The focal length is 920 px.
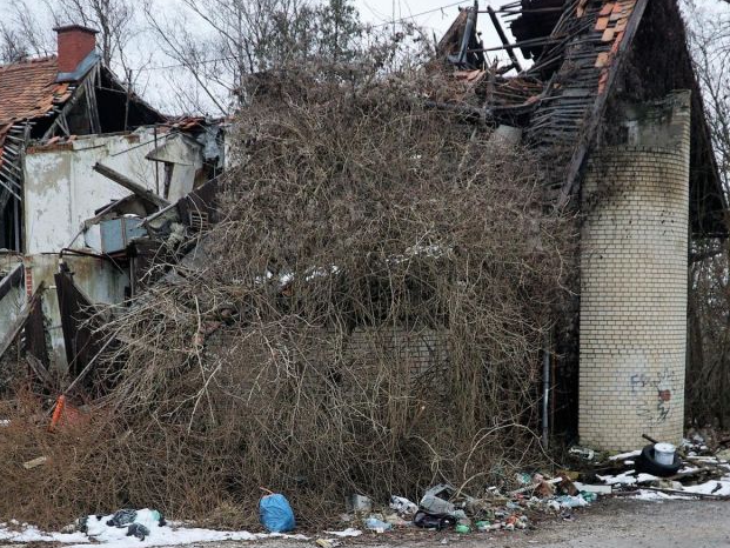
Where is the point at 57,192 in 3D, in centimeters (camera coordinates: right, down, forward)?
(-607, -162, 1789)

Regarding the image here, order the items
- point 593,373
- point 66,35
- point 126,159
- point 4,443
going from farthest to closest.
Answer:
point 66,35, point 126,159, point 593,373, point 4,443

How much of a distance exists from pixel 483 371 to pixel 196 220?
5.04 metres

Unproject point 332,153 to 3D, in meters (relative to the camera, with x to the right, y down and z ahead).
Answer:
(-0.40, -1.45, 11.23)

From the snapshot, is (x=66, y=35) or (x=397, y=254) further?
(x=66, y=35)

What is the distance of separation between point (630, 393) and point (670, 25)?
5.43 metres

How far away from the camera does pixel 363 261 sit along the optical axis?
35.1 feet

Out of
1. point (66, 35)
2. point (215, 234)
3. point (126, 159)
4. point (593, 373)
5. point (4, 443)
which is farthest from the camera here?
point (66, 35)

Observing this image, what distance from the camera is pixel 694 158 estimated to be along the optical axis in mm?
16437

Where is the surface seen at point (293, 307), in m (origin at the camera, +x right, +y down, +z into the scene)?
(-0.83, 0.39, 10.61)

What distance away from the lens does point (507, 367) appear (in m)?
11.1

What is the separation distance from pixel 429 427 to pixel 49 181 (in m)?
10.8

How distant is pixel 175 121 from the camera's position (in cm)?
1843

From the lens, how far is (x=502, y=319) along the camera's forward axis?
1081 centimetres

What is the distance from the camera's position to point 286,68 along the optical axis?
40.7 feet

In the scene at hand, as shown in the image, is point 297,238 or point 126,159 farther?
point 126,159

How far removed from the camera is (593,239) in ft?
43.8

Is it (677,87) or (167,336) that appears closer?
(167,336)

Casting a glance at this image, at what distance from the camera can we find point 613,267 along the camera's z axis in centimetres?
1330

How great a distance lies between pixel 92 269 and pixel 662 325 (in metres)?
9.40

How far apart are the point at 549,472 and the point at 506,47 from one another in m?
6.91

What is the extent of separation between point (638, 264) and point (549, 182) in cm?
191

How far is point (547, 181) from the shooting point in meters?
12.6
